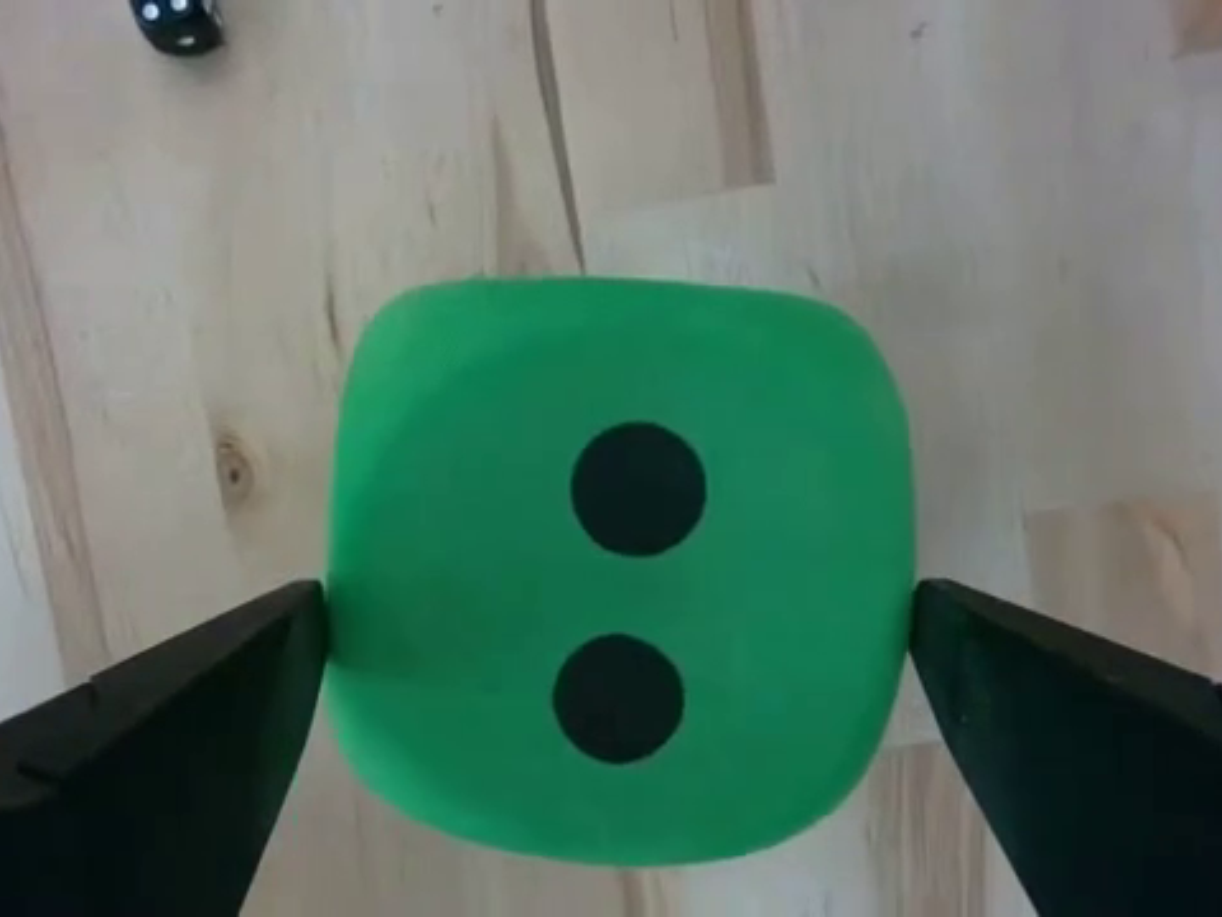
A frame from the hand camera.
Q1. width of the green die? A rough figure will do.
A1. 7 centimeters.

Q2. The green die is how far from the camera? A rough figure will do.
A2. 10 centimeters.

